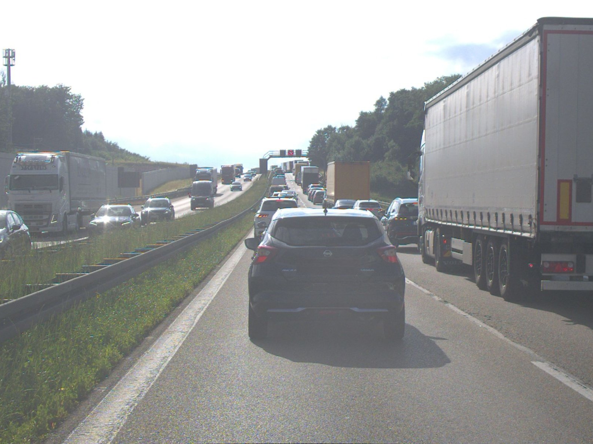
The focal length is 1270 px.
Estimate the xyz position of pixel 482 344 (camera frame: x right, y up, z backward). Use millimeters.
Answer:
(2029, -1329, -13841)

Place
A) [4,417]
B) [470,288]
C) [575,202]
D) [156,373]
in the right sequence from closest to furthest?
1. [4,417]
2. [156,373]
3. [575,202]
4. [470,288]

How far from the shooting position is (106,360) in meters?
11.6

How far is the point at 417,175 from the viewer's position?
32575 millimetres

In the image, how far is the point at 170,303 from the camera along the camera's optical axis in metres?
17.1

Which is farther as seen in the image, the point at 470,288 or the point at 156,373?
the point at 470,288

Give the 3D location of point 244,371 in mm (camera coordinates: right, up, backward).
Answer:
(-473, -1353, -11533)

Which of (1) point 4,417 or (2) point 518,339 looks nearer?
(1) point 4,417

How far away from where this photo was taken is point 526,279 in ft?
63.6

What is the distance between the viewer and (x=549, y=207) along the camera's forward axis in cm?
1671

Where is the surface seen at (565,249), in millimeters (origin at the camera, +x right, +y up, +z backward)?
(3597, -367, -17004)

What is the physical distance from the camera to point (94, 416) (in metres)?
9.15

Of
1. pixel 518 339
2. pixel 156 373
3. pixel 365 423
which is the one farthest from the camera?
pixel 518 339

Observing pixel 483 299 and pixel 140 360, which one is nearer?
pixel 140 360

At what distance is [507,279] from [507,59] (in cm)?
357

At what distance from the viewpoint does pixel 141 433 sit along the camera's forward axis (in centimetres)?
855

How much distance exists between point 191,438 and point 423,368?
4.11 metres

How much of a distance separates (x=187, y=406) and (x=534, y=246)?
34.4ft

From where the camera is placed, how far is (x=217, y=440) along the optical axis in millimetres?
8178

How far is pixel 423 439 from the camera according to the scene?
27.3ft

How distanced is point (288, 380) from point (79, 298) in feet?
9.76

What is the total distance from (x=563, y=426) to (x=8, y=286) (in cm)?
452

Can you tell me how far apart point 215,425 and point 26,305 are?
7.12 ft
